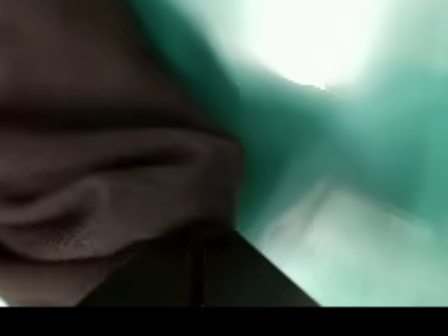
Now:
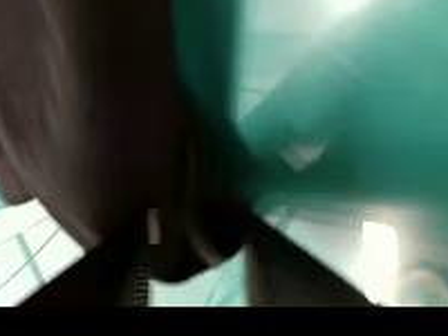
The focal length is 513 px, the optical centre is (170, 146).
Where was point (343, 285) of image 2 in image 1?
on the gripper
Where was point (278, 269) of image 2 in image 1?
on the gripper
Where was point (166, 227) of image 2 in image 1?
moved
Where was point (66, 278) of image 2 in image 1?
on the gripper
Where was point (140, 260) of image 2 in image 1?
on the gripper
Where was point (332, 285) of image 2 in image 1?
on the gripper
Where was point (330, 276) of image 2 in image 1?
on the gripper
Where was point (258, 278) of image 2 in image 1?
on the gripper
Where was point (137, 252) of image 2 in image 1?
on the gripper
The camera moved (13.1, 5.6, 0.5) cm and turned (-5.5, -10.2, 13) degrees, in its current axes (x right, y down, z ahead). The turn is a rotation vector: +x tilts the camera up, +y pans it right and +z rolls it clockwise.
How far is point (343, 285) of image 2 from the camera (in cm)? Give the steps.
Match in image 1: it moves with the camera, so can't triangulate
Depth ≈ 11.6 cm
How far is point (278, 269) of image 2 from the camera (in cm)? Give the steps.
Match in image 1: it moves with the camera, so can't triangulate
Depth ≈ 13.0 cm
